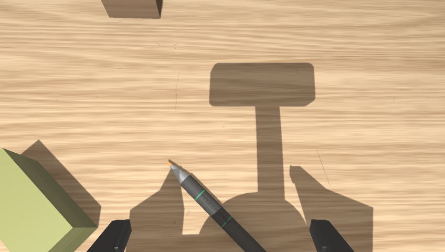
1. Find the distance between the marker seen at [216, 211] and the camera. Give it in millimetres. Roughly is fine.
205mm.
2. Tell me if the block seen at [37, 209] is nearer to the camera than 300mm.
Yes.
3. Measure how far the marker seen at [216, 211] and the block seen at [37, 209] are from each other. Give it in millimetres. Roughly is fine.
118mm.
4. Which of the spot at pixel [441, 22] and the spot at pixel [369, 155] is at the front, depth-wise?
The spot at pixel [369, 155].
